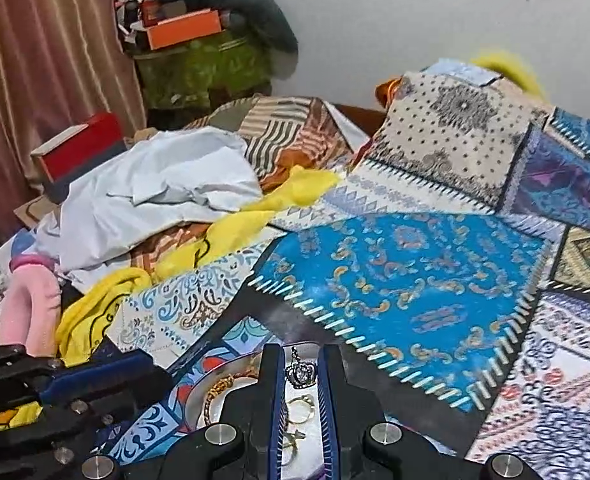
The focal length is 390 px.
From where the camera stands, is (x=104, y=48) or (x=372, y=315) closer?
(x=372, y=315)

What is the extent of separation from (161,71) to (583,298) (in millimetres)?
1620

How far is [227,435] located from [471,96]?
618 millimetres

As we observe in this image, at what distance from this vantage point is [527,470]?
0.060m

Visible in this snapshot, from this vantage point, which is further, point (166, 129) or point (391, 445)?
point (166, 129)

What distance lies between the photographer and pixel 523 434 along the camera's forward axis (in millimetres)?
202

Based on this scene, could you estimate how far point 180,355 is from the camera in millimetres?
308

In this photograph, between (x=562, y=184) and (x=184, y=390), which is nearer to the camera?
(x=184, y=390)

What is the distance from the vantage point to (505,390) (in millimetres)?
232

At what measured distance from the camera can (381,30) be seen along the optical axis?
4.417 ft

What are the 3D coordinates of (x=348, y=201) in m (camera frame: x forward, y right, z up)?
(0.551, 0.075, 0.055)

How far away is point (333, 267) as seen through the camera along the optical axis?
12.62 inches

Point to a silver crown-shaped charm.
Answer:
(302, 375)

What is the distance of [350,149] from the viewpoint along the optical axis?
97.4cm

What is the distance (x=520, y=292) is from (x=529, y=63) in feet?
3.965

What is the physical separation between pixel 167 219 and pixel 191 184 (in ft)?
0.338

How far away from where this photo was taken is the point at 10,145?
50.70 inches

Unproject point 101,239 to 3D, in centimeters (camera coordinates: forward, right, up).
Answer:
(65.3, -34.9, 0.5)
